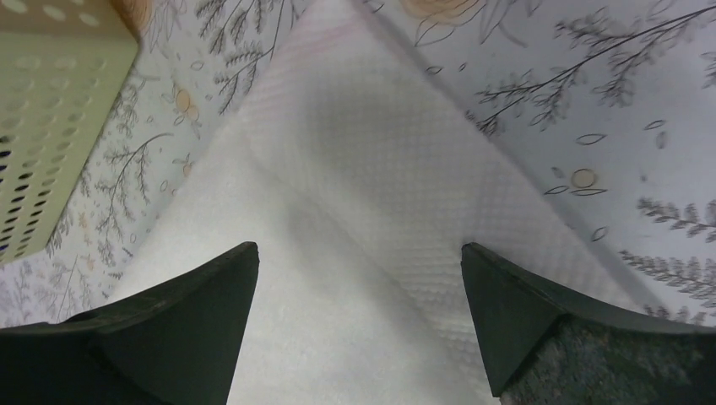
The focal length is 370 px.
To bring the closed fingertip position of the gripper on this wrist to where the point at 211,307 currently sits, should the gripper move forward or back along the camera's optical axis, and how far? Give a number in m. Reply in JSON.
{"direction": "back", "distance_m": 0.045}

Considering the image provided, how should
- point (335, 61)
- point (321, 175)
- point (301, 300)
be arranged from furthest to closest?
point (301, 300), point (321, 175), point (335, 61)

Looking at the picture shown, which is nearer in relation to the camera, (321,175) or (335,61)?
(335,61)

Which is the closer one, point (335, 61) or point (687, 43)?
point (687, 43)

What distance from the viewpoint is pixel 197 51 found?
0.195 m

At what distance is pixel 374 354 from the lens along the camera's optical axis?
192 millimetres

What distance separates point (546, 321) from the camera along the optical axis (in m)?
0.082

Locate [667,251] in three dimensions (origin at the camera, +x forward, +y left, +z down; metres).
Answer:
(0.124, -0.105, 0.015)

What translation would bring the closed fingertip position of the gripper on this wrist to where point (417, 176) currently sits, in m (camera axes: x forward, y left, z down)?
(0.009, -0.025, -0.030)

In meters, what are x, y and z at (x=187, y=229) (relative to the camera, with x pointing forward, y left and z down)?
(0.241, 0.115, 0.015)

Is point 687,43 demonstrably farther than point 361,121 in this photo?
No

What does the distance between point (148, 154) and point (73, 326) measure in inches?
8.04

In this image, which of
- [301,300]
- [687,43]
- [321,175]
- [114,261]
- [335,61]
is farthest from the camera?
[114,261]

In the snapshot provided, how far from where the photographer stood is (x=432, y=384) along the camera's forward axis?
0.180 m

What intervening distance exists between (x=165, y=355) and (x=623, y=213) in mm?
146

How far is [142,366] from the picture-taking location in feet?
0.237

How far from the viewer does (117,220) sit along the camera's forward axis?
278 millimetres

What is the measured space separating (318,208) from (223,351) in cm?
8.9

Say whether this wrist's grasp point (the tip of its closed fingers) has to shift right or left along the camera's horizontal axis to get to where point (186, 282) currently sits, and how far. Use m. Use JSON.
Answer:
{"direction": "left", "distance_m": 0.047}

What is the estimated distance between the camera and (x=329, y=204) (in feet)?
0.602

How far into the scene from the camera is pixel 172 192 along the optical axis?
0.238 m

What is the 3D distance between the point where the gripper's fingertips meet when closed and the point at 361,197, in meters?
0.032

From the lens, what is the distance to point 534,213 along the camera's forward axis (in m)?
0.141

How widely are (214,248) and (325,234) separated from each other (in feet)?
0.277

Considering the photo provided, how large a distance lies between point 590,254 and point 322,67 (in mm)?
134

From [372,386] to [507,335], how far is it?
0.111m

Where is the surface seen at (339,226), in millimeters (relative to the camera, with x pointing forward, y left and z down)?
(185, 11, 10)
